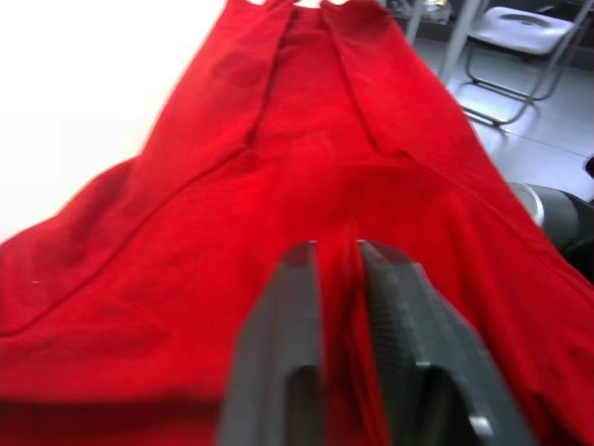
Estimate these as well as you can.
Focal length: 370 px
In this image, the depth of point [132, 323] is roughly 0.102 m.
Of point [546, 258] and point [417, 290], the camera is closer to point [417, 290].
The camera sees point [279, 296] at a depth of 0.070 m.
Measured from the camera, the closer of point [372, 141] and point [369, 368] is point [369, 368].
